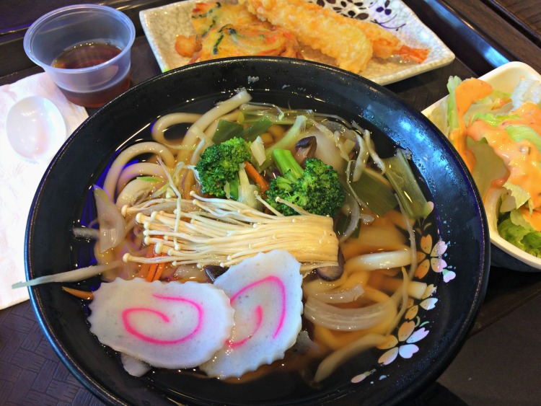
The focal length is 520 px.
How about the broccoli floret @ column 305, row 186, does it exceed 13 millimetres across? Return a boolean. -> True
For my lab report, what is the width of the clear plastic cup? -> Around 66 millimetres.
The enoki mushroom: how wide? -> Around 27 millimetres.
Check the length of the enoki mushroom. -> Around 90 millimetres.
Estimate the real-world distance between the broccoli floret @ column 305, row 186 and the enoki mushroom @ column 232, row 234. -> Around 36 millimetres.
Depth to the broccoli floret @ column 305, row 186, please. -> Around 215 millimetres.
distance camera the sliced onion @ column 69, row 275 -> Around 201 millimetres.
